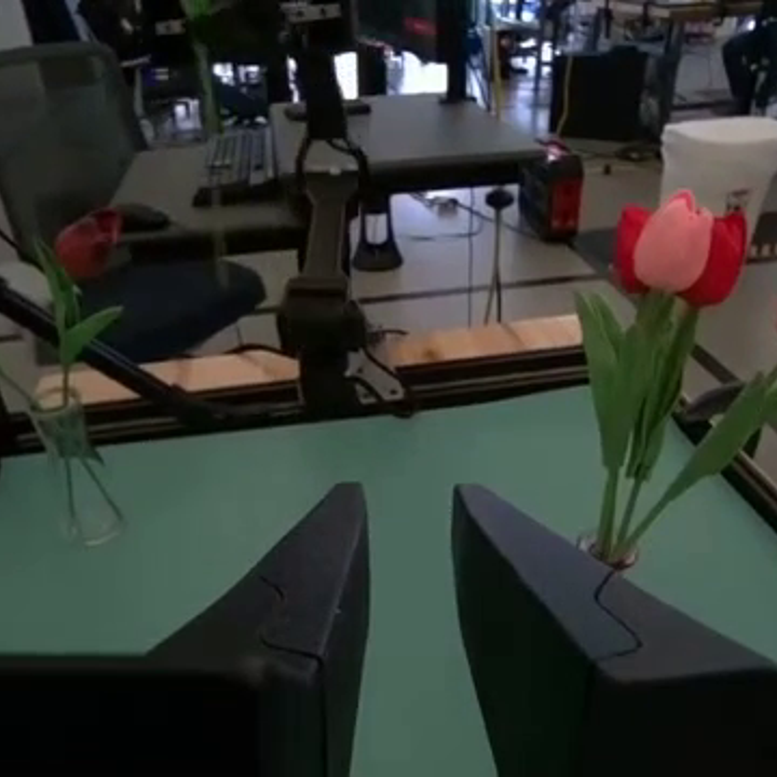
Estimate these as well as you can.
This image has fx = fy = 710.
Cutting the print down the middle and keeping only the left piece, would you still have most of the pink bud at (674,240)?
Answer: No
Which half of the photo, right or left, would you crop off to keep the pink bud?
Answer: Left
